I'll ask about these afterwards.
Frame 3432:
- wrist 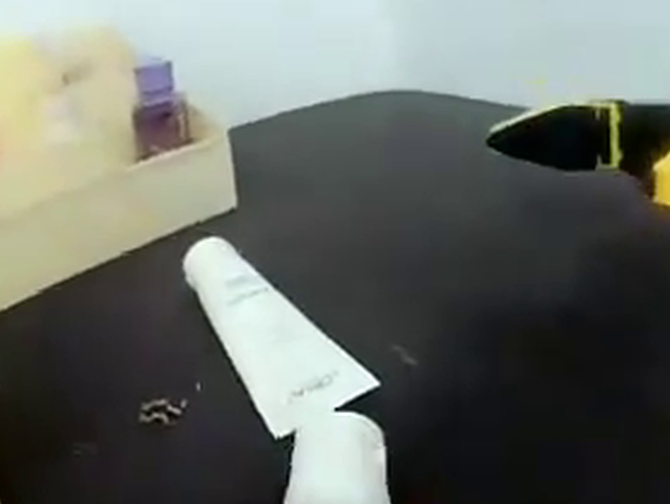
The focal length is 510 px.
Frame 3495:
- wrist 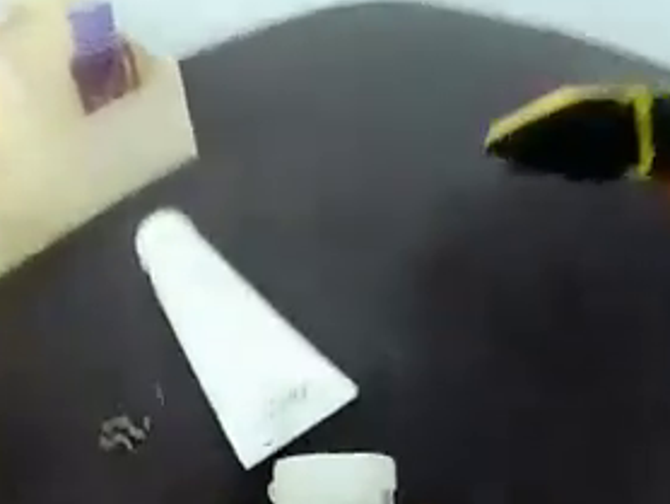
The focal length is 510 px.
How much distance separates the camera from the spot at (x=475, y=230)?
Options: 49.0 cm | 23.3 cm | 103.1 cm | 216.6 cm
23.3 cm
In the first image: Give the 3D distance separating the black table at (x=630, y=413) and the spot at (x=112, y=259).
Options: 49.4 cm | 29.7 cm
29.7 cm
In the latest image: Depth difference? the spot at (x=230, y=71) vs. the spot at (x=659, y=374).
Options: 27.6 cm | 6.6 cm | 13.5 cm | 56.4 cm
27.6 cm
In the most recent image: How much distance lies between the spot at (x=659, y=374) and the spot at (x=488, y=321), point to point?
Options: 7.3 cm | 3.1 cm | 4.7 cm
7.3 cm
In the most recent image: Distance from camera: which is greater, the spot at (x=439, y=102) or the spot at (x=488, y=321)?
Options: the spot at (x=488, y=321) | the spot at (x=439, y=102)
the spot at (x=439, y=102)
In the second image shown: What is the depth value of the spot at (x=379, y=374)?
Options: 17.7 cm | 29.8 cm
17.7 cm
